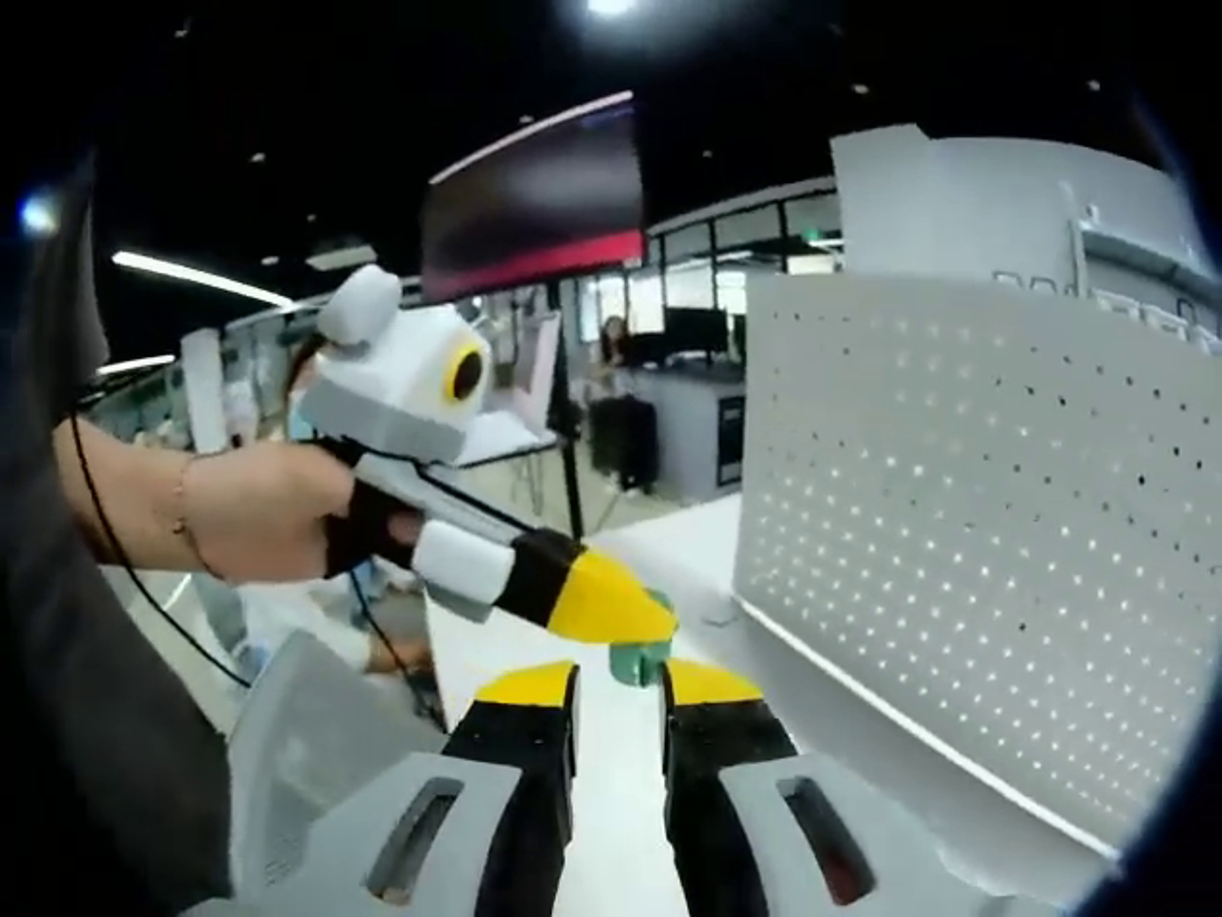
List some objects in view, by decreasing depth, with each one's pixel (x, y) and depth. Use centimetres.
- black computer monitor: [705, 331], 297.5 cm
- black computer monitor: [652, 348], 294.4 cm
- large display screen: [564, 193], 58.2 cm

